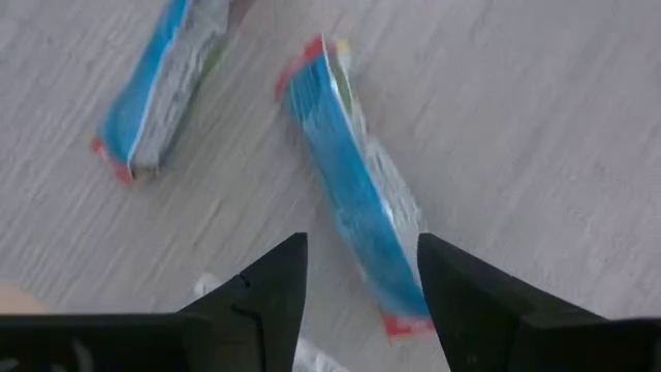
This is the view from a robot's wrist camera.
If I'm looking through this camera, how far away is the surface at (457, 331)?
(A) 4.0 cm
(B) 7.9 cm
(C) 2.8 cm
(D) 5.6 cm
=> (B)
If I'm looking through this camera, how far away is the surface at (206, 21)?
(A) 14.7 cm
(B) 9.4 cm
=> (A)
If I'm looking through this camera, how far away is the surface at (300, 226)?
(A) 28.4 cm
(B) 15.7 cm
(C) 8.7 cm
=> (B)
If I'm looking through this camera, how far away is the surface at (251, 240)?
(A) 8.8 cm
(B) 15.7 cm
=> (B)
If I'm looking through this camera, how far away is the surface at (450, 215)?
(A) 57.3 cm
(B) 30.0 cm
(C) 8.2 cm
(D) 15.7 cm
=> (D)
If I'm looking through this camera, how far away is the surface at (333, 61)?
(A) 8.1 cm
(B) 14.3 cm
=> (B)
